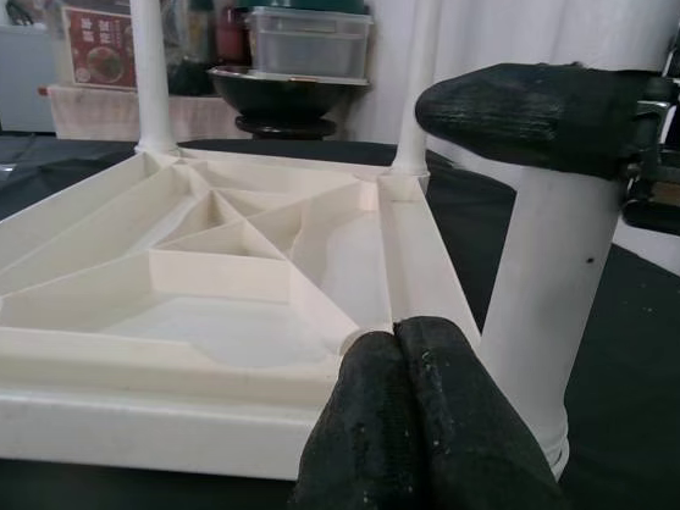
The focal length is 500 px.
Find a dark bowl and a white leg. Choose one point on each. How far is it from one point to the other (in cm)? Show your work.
Dark bowl: pixel (259, 98), depth ≈ 96.2 cm
White leg: pixel (565, 214), depth ≈ 14.4 cm
Offset in the image plane ≈ 46.6 cm
Depth offset = 96.2 - 14.4 = 81.8 cm
Distance = sqrt(offset in the image plane^2 + depth offset^2) = sqrt(46.6^2 + 81.8^2) = 94.1 cm
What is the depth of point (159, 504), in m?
0.18
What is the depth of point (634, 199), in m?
0.14
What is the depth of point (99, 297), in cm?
26.5
